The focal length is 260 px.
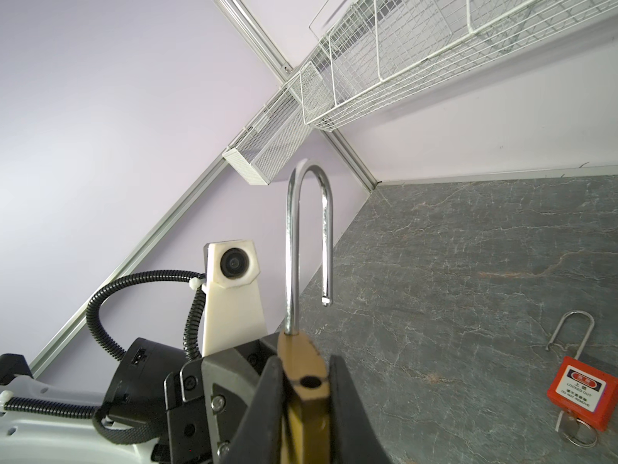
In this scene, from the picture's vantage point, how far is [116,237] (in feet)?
1.935

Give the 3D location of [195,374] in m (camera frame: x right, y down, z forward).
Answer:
(-0.071, 0.083, 0.164)

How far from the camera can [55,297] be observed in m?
0.553

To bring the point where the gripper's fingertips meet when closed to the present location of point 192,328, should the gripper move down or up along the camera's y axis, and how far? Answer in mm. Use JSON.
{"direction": "down", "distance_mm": 23}

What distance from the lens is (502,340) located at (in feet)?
1.135

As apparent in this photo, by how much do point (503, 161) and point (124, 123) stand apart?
80.7 cm

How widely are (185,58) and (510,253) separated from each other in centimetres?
77.2

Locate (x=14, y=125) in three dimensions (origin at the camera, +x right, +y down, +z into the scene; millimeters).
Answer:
(-589, -198, 499)

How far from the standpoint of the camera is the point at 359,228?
74.0cm

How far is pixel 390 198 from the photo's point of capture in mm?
722

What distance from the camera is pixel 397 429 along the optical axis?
36.9cm

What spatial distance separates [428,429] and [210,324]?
0.322 meters

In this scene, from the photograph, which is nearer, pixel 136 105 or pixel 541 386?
pixel 541 386

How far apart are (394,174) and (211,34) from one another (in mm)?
602

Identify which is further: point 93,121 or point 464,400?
point 93,121

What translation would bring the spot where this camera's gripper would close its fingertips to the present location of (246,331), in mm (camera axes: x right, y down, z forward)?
(-45, 24, 106)

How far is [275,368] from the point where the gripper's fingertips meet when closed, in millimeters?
16

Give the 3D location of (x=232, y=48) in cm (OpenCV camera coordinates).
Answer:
(-19.9, -44.8, 65.6)

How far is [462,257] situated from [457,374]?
0.183m

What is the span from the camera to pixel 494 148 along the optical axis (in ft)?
1.645

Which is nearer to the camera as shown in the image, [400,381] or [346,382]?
[346,382]

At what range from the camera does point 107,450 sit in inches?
9.60

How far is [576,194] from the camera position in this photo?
0.391 meters

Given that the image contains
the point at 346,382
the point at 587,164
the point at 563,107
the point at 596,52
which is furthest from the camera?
the point at 587,164

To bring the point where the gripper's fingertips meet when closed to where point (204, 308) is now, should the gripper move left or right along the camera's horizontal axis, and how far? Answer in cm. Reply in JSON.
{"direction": "left", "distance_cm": 8.2}

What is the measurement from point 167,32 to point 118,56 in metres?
0.122

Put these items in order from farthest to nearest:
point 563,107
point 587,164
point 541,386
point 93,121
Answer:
point 93,121
point 587,164
point 563,107
point 541,386
